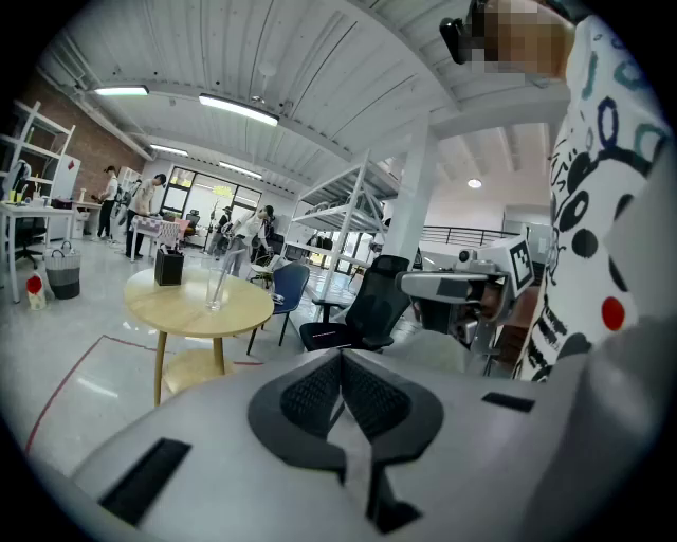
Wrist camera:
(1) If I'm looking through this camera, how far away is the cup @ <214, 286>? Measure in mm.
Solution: 450 mm
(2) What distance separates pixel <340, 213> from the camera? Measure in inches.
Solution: 63.2 in
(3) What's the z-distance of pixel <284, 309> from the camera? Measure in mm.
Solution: 1399 mm
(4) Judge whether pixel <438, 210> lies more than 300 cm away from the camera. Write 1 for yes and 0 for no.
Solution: 1
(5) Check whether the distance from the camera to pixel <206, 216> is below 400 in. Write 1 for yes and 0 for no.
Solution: 1
